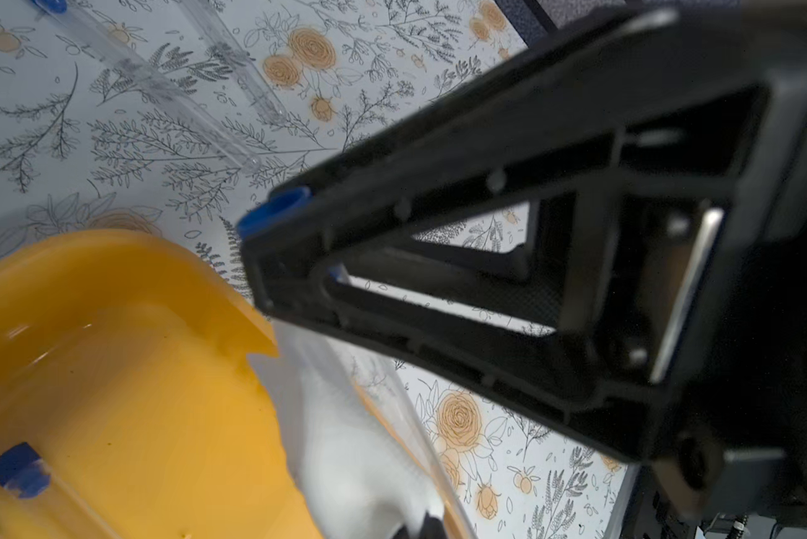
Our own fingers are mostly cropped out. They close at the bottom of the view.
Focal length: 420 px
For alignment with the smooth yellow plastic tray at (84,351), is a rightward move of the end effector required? No
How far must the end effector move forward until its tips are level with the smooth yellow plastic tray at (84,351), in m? 0.115
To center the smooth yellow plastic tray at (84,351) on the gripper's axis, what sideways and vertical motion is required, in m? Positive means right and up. -0.164, -0.029
